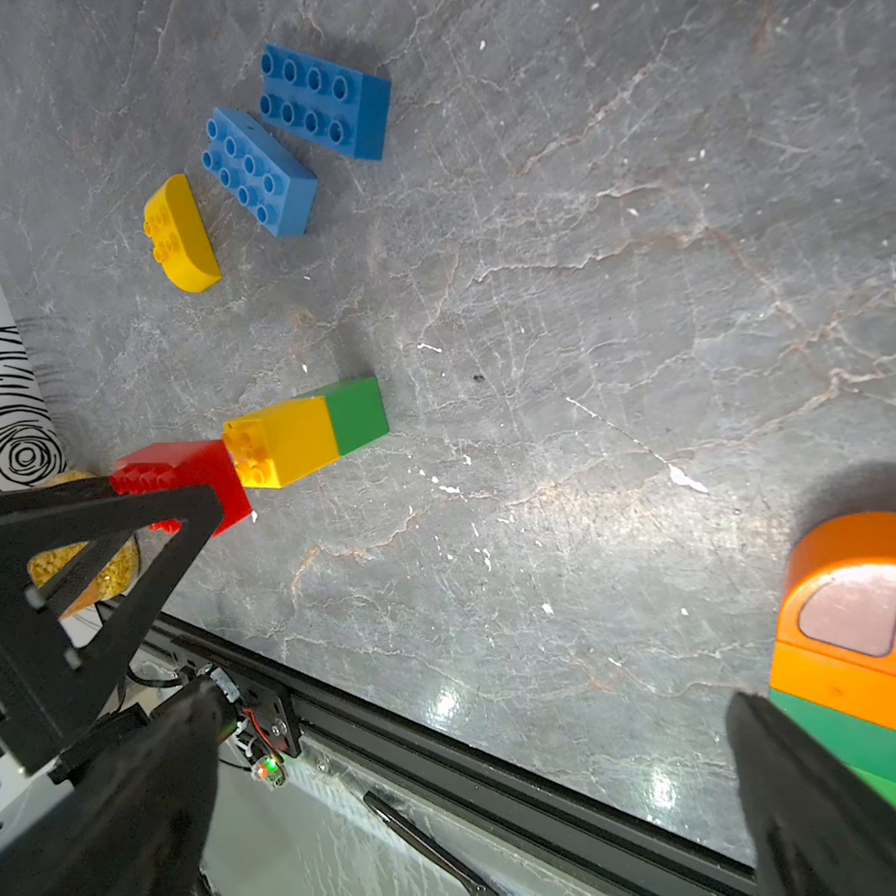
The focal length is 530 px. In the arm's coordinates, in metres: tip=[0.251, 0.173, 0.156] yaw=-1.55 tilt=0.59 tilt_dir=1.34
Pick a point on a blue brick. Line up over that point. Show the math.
Blue brick: pixel (258, 170)
Where the gripper would land: (681, 455)
Gap right in the picture ~ -0.216 m
Gap up in the picture ~ 0.109 m
Picture right, in the arm's axes = (cos(yaw), sin(yaw)) = (cos(-1.55), sin(-1.55)) = (0.021, -1.000)
Picture up, in the arm's axes = (-sin(yaw), cos(yaw)) = (1.000, 0.021)
Move = gap right * picture right + gap up * picture up = -0.216 * (0.021, -1.000) + 0.109 * (1.000, 0.021) = (0.104, 0.218) m
Target = tip + move = (0.251, 0.173) + (0.104, 0.218) = (0.355, 0.391) m
Length of the move = sqrt(0.104**2 + 0.218**2) = 0.242 m
Lined up before moving (within 0.02 m)? 0.242 >= 0.02, so no
